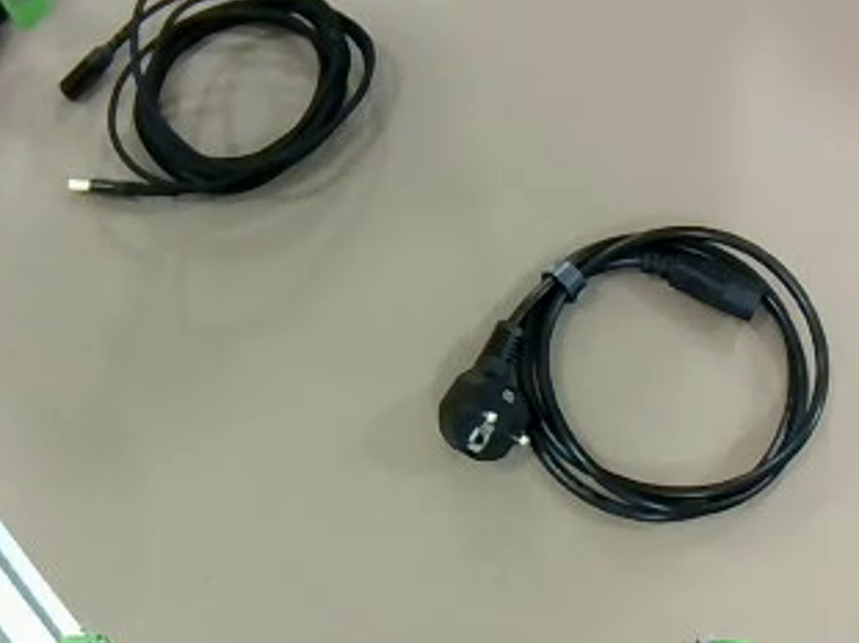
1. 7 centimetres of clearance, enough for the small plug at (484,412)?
Yes
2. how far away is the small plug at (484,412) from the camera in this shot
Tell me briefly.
43.5 centimetres from the camera.
